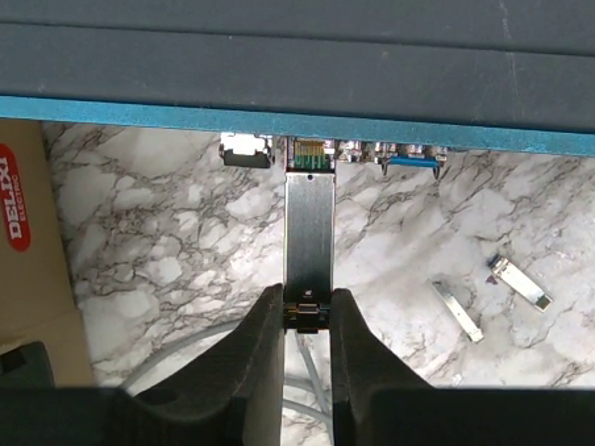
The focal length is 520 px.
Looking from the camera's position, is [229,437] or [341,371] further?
[341,371]

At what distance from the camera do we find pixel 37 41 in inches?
4.59

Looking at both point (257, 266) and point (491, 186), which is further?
point (257, 266)

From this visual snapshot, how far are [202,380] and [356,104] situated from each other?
0.06 metres

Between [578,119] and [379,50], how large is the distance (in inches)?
1.73

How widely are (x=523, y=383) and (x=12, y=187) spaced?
42.3cm

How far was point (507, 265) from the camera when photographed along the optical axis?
390 mm

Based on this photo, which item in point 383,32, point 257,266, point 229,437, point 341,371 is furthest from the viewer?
point 257,266

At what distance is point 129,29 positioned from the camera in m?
0.11

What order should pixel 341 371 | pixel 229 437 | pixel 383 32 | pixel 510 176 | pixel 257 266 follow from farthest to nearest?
pixel 257 266, pixel 510 176, pixel 383 32, pixel 341 371, pixel 229 437

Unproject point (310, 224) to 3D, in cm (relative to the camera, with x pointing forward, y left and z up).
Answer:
(14.4, -0.4, 0.0)

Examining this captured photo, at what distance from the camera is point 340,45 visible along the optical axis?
0.356 feet

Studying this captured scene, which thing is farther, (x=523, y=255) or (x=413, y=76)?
(x=523, y=255)

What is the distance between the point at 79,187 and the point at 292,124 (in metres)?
0.39

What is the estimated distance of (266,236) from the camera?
429 mm

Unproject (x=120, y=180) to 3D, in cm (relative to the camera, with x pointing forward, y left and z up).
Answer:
(44.7, 14.9, 3.5)

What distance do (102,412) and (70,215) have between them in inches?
17.96

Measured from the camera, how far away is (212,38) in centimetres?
11.2

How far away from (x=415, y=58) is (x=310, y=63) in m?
0.02

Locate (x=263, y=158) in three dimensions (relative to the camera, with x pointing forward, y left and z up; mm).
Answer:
(137, 9, 17)

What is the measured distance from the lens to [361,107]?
10.9 centimetres

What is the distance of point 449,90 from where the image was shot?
107 millimetres

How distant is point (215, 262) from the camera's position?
43.8 centimetres
